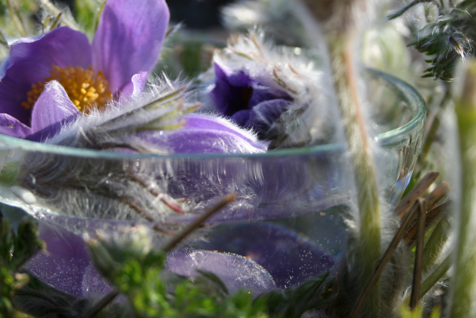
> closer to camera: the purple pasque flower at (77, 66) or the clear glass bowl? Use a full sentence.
For the purple pasque flower at (77, 66) versus the clear glass bowl, closer to the camera is the clear glass bowl.
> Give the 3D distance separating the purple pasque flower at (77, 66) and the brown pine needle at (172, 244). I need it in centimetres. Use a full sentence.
Measured point to point, the purple pasque flower at (77, 66) and the brown pine needle at (172, 244) are 8.8 centimeters apart.
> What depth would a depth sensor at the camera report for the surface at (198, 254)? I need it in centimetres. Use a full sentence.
From the look of it, the surface at (198, 254) is 19.9 centimeters from the camera.
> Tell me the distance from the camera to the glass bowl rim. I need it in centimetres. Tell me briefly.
The depth of the glass bowl rim is 17.8 centimeters.
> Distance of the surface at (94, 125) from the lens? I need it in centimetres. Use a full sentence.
From the viewpoint of this photo, the surface at (94, 125) is 18.9 centimeters away.
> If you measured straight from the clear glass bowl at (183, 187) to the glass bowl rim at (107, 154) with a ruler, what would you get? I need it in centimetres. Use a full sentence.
The straight-line distance between the clear glass bowl at (183, 187) and the glass bowl rim at (107, 154) is 2.1 centimeters.
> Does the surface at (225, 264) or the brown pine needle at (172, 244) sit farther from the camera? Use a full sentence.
Between the surface at (225, 264) and the brown pine needle at (172, 244), the object deeper in the scene is the surface at (225, 264).
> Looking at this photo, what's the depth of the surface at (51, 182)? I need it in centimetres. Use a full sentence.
The distance between the lens and the surface at (51, 182) is 18.3 centimeters.
